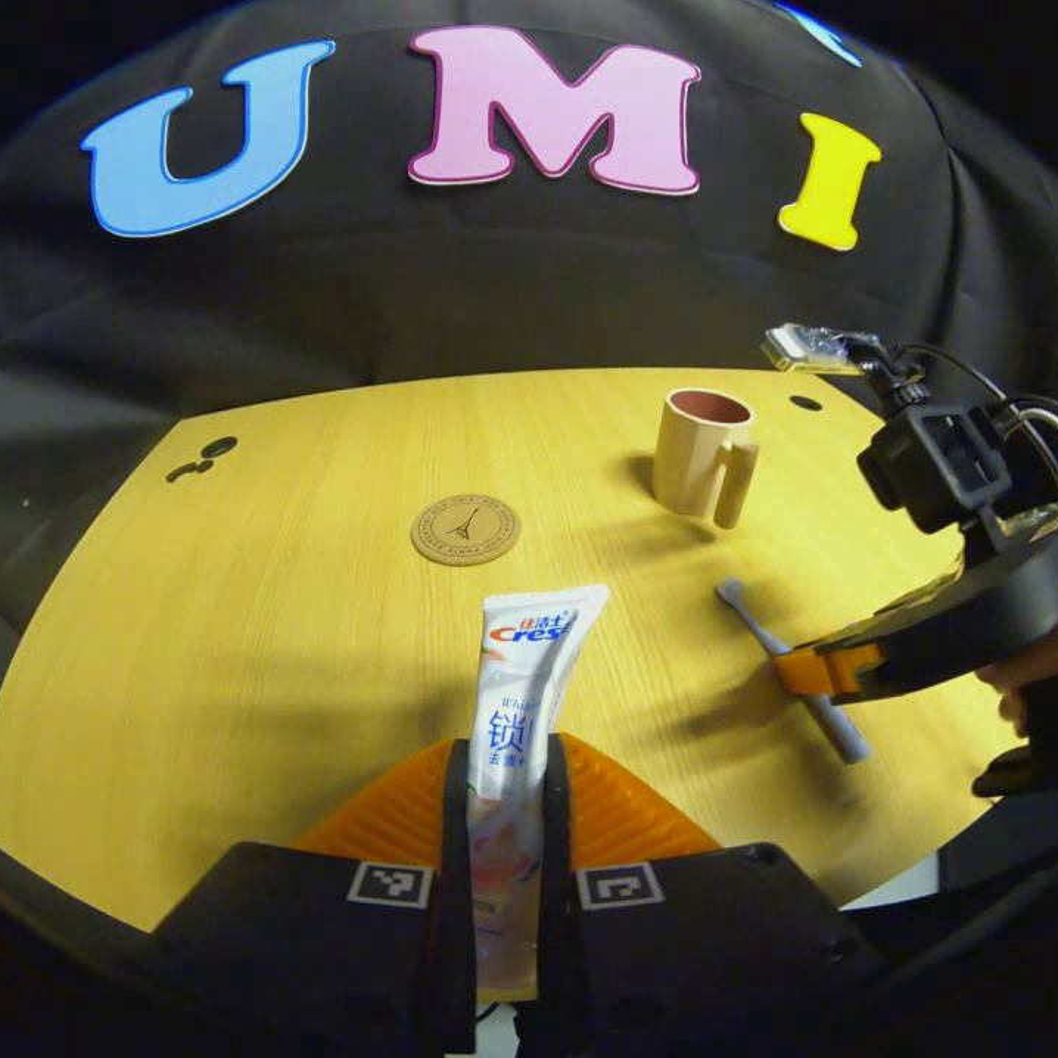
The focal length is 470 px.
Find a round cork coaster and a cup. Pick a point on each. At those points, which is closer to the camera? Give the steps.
Round cork coaster: pixel (467, 531), depth ≈ 38.7 cm
Cup: pixel (702, 454), depth ≈ 34.4 cm
Depths: 34.4 < 38.7
Closer: cup
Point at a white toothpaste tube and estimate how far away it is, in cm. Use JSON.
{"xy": [523, 691], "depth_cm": 13.7}
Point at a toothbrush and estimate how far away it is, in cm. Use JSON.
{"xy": [764, 631], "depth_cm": 27.5}
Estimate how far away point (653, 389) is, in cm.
60.7
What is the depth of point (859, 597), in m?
0.279
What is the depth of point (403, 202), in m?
0.396
